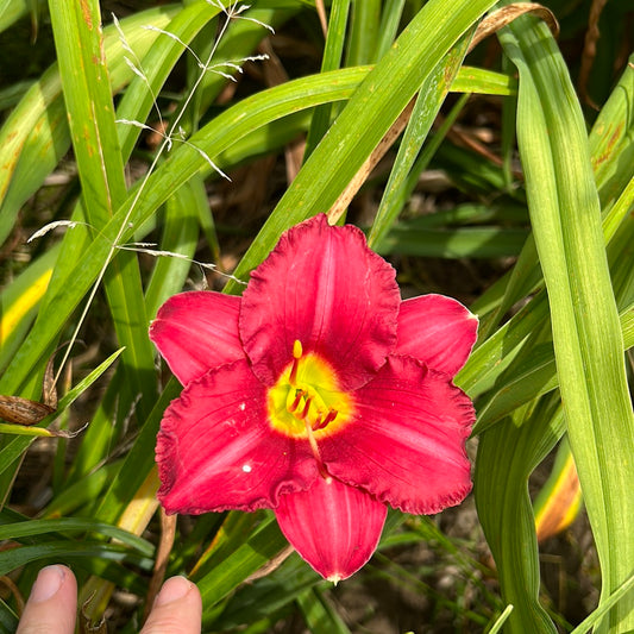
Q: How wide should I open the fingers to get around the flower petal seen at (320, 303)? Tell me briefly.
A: About 4.9 centimetres, judging by the image.
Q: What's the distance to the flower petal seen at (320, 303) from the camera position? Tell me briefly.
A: Roughly 36.1 centimetres.
